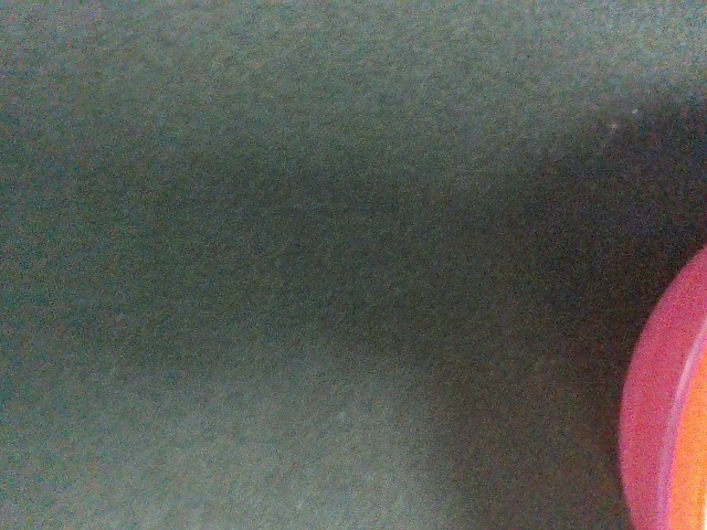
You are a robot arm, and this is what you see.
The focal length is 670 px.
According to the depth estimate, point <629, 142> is 5.2 inches from the camera.
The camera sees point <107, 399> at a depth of 5.3 inches.
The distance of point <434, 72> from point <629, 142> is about 1.6 inches.
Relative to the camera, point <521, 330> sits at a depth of 5.2 inches.
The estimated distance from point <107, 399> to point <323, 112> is 2.8 inches.
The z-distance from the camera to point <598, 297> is 5.2 inches.
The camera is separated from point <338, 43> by 5.2 inches.
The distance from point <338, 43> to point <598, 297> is 2.8 inches.
